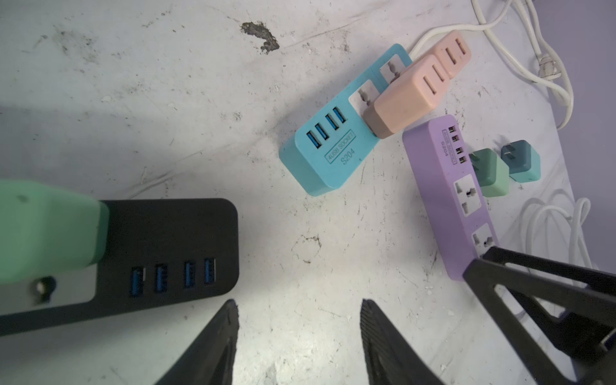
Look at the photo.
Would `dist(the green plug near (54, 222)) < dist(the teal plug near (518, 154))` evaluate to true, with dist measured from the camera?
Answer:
yes
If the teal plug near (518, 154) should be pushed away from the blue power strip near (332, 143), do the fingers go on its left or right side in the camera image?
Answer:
left
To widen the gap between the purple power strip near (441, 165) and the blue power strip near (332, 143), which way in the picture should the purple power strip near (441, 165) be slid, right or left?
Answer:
right
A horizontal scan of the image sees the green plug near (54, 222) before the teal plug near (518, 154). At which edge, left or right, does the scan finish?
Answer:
right
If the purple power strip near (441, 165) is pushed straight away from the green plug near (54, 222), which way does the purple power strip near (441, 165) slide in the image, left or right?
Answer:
right
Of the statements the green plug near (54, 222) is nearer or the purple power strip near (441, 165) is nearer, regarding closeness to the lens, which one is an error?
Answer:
the purple power strip is nearer
